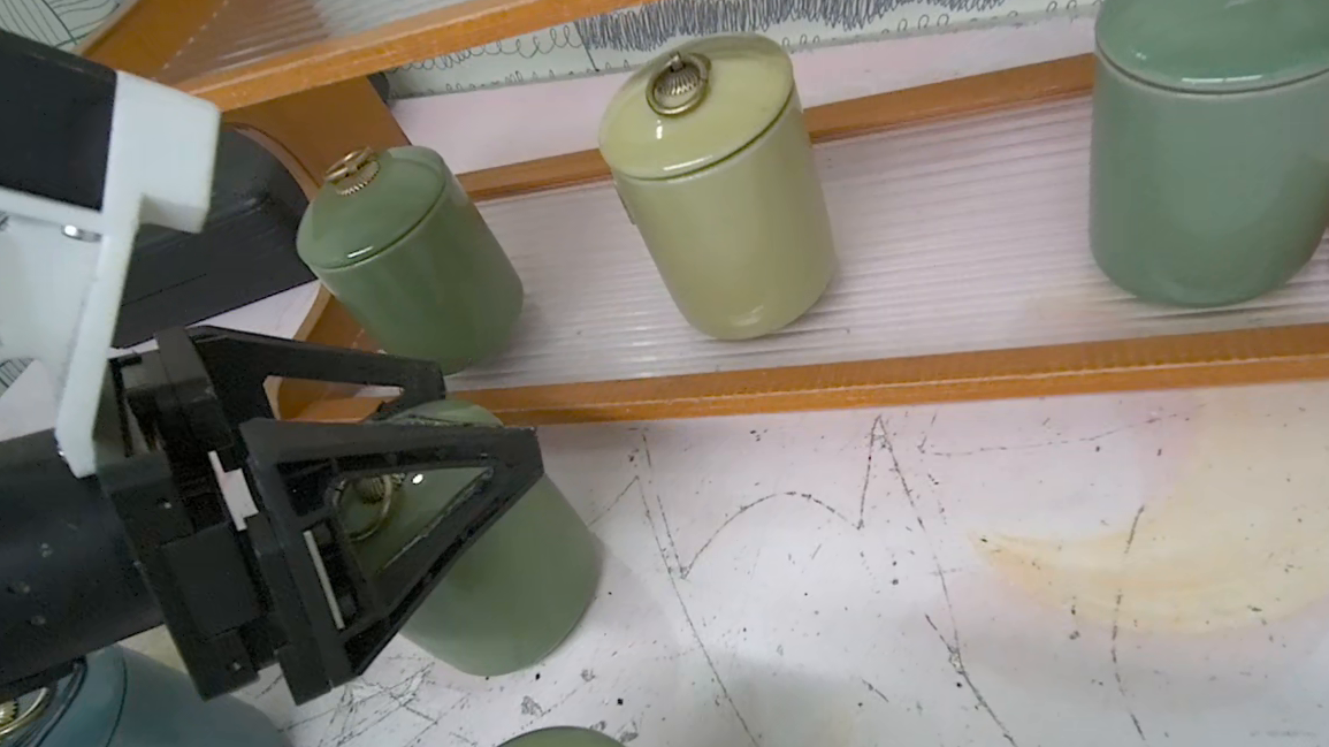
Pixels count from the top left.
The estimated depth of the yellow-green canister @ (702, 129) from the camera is two hundred seventy-four millimetres.
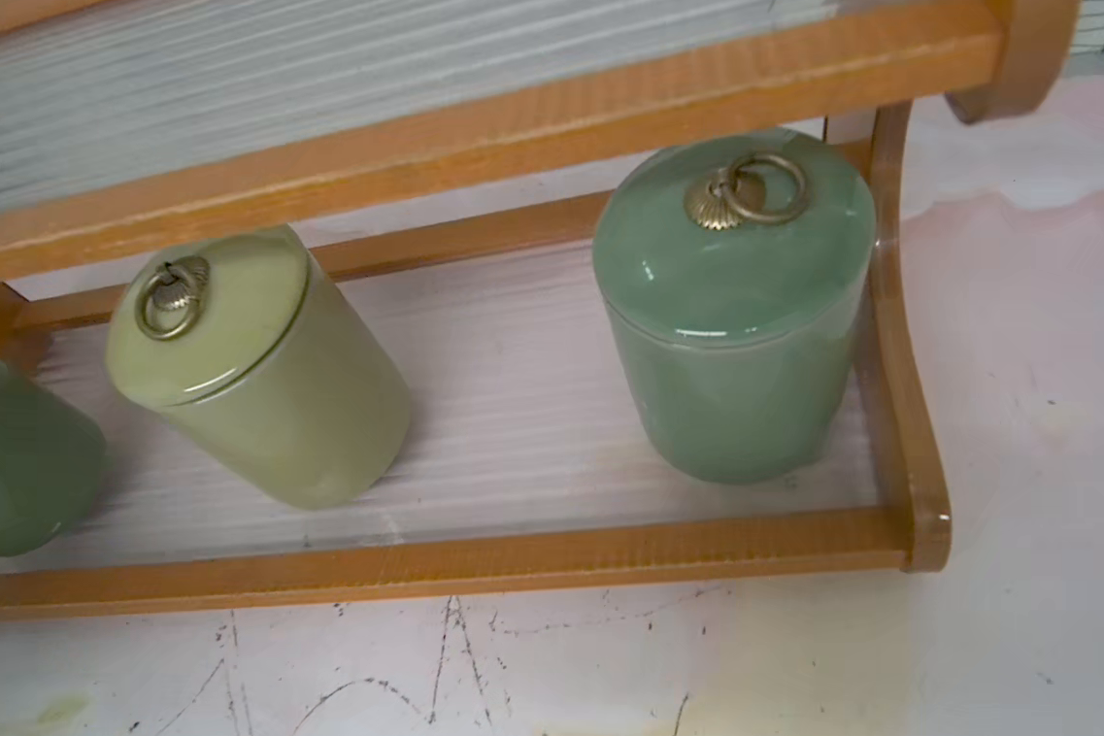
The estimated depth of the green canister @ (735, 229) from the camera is one hundred seventy-five millimetres.
